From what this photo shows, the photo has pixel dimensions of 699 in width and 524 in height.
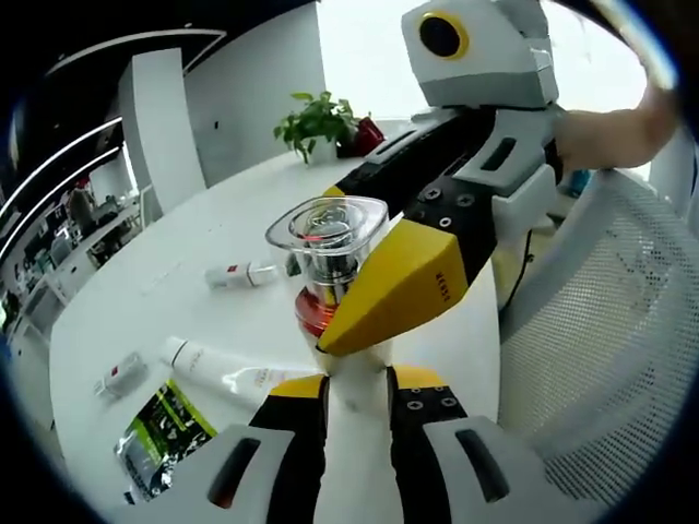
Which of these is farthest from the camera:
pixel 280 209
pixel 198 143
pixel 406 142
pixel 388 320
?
pixel 198 143

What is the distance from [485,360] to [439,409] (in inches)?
6.04

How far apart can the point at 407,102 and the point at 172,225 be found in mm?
2208

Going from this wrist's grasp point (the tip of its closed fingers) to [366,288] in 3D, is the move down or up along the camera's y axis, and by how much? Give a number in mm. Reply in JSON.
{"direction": "up", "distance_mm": 43}

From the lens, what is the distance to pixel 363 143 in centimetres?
94.0

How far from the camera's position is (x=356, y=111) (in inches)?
79.78

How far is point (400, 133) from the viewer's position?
11.9 cm

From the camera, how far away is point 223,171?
9.232ft

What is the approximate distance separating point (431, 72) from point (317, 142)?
0.91m

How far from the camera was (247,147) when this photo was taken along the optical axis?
2.52 m

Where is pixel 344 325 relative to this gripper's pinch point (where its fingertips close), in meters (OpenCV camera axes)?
(0.000, -0.033, -0.062)

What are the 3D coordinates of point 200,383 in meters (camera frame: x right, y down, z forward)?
(-0.168, 0.132, 0.185)

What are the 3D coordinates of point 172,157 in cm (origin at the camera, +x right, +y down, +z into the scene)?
(-209.9, -120.4, 183.5)

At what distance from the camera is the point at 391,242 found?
65 millimetres

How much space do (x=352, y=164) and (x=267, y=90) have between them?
2.24m

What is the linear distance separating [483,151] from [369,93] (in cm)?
245.2

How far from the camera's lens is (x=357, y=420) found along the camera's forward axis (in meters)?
0.16

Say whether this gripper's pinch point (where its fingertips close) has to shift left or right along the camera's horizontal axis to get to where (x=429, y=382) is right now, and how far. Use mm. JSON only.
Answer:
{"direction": "right", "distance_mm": 36}

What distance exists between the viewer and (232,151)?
2589mm

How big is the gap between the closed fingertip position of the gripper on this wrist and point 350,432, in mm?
91

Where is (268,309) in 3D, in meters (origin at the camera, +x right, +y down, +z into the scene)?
(-0.110, 0.059, 0.275)

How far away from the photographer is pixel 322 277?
0.07 m

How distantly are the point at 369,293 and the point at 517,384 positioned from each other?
0.20 m

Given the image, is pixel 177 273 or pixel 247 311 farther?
pixel 177 273

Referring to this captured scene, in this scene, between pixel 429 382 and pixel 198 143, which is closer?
pixel 429 382

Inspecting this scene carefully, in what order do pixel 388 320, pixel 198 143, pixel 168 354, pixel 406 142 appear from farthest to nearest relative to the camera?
pixel 198 143 > pixel 168 354 > pixel 406 142 > pixel 388 320
